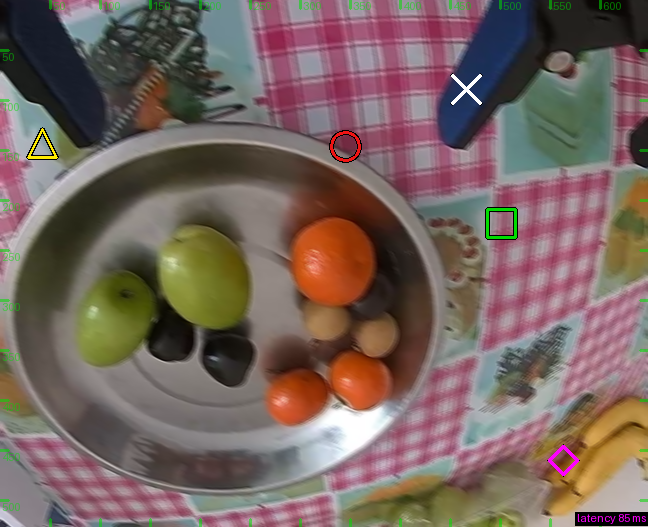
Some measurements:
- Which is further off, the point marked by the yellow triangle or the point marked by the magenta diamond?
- the point marked by the magenta diamond
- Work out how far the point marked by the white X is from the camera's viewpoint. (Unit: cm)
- about 8.9 cm
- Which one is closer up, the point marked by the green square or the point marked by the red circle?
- the point marked by the red circle
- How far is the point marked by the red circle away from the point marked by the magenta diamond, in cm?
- about 55.2 cm
